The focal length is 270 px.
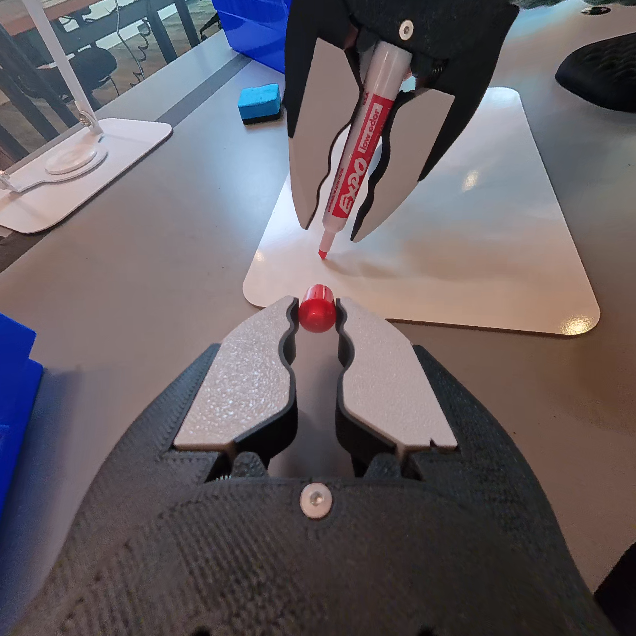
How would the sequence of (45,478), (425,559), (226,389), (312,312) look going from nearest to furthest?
(425,559) < (226,389) < (312,312) < (45,478)

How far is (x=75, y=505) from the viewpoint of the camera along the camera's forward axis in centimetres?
14.3

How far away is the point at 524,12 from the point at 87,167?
0.678 m

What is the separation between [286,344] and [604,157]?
1.057 feet

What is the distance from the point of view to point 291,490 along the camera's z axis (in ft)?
0.168

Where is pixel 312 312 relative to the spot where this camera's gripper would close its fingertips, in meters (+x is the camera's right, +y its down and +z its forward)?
(-0.002, 0.006, -0.022)

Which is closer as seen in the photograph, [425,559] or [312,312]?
[425,559]

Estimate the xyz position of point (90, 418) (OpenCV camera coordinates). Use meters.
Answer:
(-0.143, 0.063, 0.168)

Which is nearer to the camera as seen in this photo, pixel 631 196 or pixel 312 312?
pixel 312 312

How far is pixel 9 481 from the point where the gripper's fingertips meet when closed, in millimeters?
200

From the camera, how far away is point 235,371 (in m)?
0.084

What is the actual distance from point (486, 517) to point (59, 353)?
0.875 feet

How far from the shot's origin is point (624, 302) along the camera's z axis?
16.1 cm

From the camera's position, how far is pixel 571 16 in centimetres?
38.6

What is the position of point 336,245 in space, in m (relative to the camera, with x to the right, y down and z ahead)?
(0.015, -0.059, 0.216)

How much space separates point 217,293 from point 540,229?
0.809 feet

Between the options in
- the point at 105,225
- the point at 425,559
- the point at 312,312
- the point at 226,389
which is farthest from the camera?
the point at 105,225

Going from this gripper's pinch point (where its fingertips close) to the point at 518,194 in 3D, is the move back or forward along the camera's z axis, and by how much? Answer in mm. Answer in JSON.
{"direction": "forward", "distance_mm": 73}

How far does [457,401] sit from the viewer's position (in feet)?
0.244

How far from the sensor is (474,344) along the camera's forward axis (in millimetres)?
160

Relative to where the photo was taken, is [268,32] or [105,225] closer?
[105,225]

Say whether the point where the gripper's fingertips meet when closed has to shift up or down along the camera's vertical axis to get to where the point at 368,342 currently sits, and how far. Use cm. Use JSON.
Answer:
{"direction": "down", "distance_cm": 1.8}

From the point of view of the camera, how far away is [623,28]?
1.129 feet

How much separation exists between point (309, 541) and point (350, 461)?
0.333 ft

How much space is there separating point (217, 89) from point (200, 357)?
1.700 feet

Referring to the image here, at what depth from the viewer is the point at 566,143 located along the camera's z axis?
24.3 centimetres

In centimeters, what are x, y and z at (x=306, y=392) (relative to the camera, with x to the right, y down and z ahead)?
(-0.7, 4.4, 15.9)
